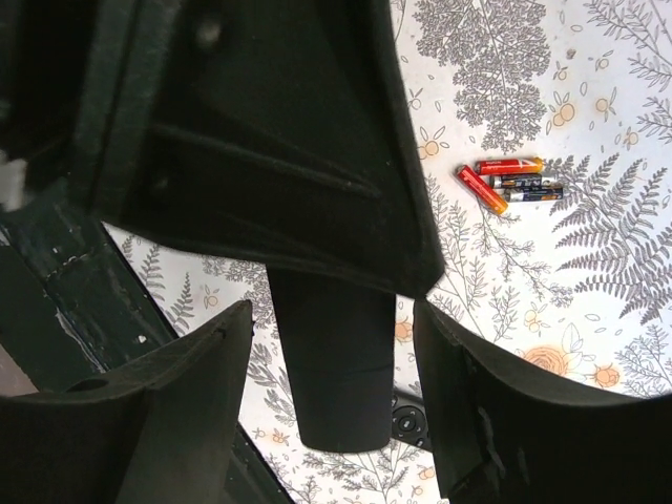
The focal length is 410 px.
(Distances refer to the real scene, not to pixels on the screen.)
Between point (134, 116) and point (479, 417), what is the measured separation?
80 mm

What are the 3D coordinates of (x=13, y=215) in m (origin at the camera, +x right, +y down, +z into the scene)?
(-0.232, -0.029, 0.293)

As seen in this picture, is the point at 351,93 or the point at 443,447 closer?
the point at 351,93

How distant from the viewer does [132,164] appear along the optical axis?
68mm

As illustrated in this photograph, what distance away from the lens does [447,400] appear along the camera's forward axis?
10.1cm

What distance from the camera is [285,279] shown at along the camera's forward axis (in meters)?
0.12

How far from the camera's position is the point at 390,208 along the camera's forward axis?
95 millimetres

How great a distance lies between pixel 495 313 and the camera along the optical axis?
1.033 feet

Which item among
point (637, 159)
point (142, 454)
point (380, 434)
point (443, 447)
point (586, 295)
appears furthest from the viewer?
point (586, 295)

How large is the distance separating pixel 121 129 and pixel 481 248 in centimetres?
27.7

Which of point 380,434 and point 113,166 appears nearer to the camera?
point 113,166

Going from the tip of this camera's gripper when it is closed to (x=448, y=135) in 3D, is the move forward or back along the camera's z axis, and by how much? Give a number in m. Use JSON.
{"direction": "forward", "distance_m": 0.134}

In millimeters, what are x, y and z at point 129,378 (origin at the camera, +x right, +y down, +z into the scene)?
(-40, 23, 79)

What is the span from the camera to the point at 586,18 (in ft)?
0.88

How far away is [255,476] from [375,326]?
11.23 inches

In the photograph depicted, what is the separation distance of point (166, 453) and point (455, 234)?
0.854 feet

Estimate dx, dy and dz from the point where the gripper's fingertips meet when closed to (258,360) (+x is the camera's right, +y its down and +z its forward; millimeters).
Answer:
(-59, 62, 172)

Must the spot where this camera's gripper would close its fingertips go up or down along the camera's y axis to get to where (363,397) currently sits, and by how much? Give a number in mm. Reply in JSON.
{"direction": "down", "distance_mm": 32}

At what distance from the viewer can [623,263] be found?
12.10 inches

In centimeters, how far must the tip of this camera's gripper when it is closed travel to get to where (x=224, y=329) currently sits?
4.7

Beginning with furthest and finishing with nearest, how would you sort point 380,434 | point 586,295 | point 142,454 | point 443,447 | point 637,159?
point 586,295 → point 637,159 → point 380,434 → point 443,447 → point 142,454

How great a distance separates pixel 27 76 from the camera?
0.189 feet

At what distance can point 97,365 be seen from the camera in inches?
12.47

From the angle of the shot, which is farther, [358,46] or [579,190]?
[579,190]

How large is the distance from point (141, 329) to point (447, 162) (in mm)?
260

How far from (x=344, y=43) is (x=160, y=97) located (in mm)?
34

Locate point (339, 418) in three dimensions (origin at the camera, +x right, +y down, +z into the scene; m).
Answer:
(0.001, 0.060, 0.153)
